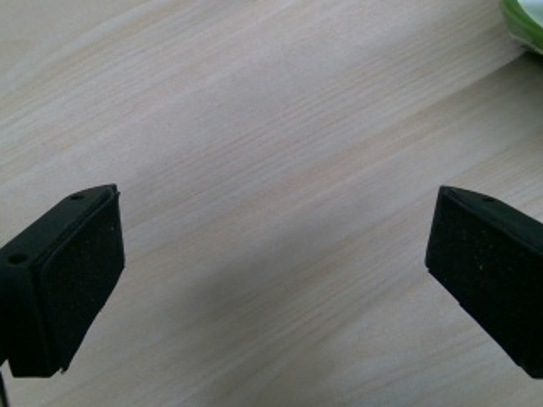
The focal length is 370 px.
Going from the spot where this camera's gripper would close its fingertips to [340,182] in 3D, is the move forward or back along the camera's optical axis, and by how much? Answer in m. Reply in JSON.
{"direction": "forward", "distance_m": 0.032}

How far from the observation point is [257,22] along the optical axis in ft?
0.491

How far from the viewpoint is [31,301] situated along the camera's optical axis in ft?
0.202

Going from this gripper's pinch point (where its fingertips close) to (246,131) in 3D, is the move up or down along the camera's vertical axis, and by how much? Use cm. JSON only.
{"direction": "up", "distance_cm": 3.0}

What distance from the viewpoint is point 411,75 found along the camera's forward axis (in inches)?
5.88

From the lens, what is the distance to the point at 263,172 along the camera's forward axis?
143 mm

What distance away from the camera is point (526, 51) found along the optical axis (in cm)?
15.5

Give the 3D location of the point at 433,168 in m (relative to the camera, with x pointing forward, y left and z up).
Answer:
(0.145, -0.062, 0.013)

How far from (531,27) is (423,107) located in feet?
0.130

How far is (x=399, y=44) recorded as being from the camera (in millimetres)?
151

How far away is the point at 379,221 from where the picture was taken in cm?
14.3

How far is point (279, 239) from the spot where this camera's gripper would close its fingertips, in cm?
3.1

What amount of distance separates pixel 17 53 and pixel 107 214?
0.374 ft

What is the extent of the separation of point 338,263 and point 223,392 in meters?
0.063

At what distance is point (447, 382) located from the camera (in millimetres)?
136

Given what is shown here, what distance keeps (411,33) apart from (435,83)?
2.3 cm

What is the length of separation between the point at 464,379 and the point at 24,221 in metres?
0.176

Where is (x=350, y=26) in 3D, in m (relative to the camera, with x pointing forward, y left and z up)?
(0.151, -0.032, 0.072)

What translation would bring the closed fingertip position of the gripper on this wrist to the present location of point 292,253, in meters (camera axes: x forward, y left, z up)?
(0.028, -0.005, -0.017)

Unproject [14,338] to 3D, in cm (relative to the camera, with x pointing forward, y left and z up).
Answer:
(6.4, 4.7, -2.5)

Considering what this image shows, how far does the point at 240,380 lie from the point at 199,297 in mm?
33

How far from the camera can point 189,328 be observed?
134 mm
